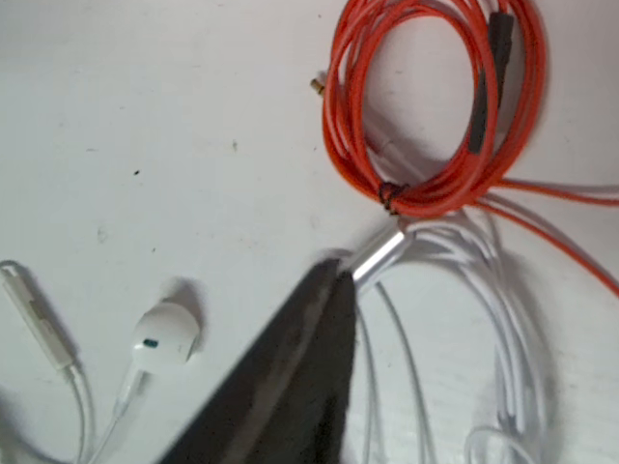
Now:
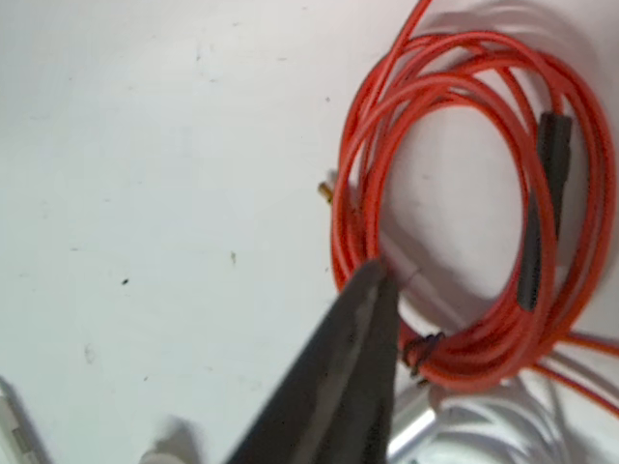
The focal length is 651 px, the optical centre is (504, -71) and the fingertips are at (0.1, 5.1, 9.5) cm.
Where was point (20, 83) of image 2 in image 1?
[40, 14]
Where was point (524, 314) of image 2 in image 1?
[470, 160]
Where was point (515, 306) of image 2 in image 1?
[464, 157]
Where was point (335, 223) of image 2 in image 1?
[326, 110]
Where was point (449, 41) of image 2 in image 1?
out of view
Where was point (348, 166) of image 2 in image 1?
[336, 66]
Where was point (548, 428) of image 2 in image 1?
[487, 248]
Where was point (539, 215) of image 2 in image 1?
[486, 92]
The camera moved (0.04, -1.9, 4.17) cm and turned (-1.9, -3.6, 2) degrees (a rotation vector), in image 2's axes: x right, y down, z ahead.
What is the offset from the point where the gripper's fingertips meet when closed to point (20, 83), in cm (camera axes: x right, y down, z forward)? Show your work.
In image 1: (40, 14)
Lens distortion: small
Corrected for the turn = (40, 14) rotated by (1.9, 3.6, -2) degrees = (103, 4)
Parallax in x = 103 - 20 = 83 px
Pixels from centre = 103 - 504 = -401 px
Depth = (focal length · move right - pixels from centre · move ahead) / parallax = (651 · 0.04 - (-401) · 4.17) / 83 = (26.04 - (-1672.17)) / 83 = 1698.21 / 83 = 20.5 cm
Right of the camera ≈ -15.3 cm
Down from the camera ≈ 4.5 cm
From the fingertips = (right, down, depth) - fingertips = (-15.3, 4.5, 20.5) - (0.1, 5.1, 9.5) = (-15.4, -0.6, 11.0) cm
If I closed now, would that point be between the fingertips? no
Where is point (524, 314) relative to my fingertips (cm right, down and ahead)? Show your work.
In image 1: (470, 160)
Lens distortion: small
Corrected for the turn = (470, 160) rotated by (1.9, 3.6, -2) degrees = (519, 136)
Parallax in y = 136 - 314 = -178 px
Pixels from centre = 136 - (-71) = 207 px
Depth = (focal length · move down - pixels from centre · move ahead) / parallax = (651 · (-1.9) - 207 · 4.17) / (-178) = (-1236.9 - 863.19) / (-178) = -2100.09 / (-178) = 11.8 cm
Right of the camera ≈ 0.4 cm
Down from the camera ≈ 6.5 cm
From the fingertips = (right, down, depth) - fingertips = (0.4, 6.5, 11.8) - (0.1, 5.1, 9.5) = (0.3, 1.4, 2.3) cm
If I closed now, would that point be between the fingertips? no
